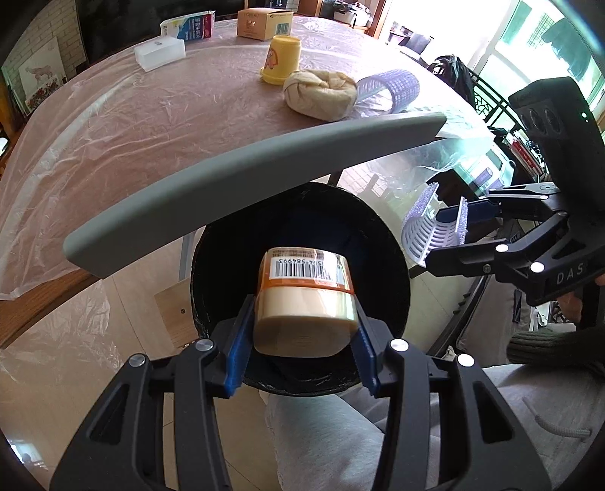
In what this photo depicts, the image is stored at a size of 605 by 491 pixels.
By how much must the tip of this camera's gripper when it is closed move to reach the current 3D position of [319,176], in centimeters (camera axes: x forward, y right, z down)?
(1.0, 1.2, -7.9)

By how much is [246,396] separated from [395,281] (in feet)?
2.29

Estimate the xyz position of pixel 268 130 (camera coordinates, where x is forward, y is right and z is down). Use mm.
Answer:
(133, -20, -74)

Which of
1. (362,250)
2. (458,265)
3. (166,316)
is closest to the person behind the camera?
(458,265)

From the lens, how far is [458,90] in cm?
122.4

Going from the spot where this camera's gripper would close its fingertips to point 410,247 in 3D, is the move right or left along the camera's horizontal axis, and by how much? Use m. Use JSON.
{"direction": "right", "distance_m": 0.072}

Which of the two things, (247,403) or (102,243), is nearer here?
(102,243)

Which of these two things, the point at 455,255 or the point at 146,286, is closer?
the point at 455,255

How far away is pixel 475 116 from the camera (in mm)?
237

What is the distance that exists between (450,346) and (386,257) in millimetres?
690

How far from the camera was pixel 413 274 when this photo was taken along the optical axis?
96.7cm

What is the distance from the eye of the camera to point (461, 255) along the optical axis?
10.5cm

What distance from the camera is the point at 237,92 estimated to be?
14.9 centimetres

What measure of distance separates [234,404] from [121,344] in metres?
0.51

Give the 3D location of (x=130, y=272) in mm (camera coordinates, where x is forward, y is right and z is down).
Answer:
(793, -716, 103)

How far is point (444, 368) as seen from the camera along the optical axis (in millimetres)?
65

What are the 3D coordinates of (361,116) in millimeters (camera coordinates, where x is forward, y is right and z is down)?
(157, 48, -103)

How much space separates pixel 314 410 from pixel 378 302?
17.6 cm

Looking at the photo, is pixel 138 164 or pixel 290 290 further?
pixel 138 164

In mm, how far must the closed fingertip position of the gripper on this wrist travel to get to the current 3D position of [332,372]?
139

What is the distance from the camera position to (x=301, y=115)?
145mm

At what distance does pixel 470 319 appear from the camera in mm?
702

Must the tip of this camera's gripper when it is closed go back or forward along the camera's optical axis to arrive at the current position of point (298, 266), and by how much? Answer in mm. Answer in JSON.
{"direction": "back", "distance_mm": 39}

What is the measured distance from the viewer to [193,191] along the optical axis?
93mm

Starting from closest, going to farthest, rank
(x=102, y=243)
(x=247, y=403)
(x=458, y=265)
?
(x=102, y=243)
(x=458, y=265)
(x=247, y=403)

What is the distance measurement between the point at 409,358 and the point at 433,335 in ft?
3.40

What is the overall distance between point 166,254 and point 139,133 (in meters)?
0.86
